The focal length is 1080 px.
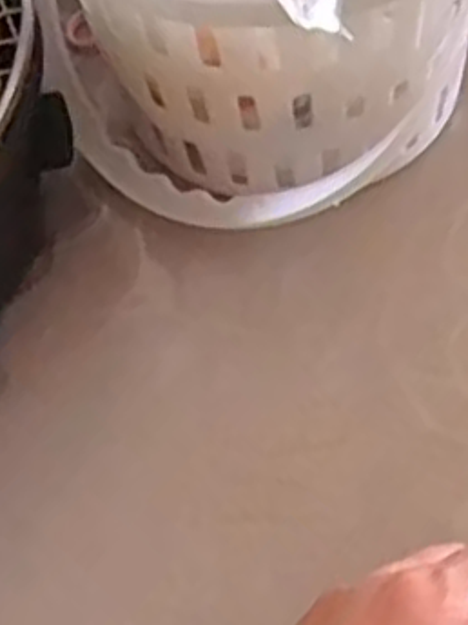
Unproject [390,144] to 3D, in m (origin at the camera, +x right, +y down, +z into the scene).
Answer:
(0.062, -0.067, 0.421)

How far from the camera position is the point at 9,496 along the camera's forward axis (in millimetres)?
379

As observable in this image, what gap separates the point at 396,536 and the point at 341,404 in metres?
0.05

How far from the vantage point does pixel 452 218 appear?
42.5cm

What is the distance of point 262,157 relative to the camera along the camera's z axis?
0.41 m

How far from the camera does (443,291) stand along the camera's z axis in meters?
0.40

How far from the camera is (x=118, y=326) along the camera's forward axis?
414 millimetres

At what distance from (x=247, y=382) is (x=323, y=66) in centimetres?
11.6

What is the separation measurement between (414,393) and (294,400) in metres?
0.04

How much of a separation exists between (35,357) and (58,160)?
0.08 meters

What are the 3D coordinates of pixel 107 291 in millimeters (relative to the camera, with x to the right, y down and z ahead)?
(-49, -8, 422)

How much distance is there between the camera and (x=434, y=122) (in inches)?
17.05

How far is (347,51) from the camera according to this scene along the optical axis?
361 millimetres

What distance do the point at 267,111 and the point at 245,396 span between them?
0.10 meters

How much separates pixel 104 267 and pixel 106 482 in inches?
3.59

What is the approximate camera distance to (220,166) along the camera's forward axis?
1.389ft

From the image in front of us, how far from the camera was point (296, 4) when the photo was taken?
0.31 metres

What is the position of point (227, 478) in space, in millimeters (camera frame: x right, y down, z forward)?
(-2, 56, 372)
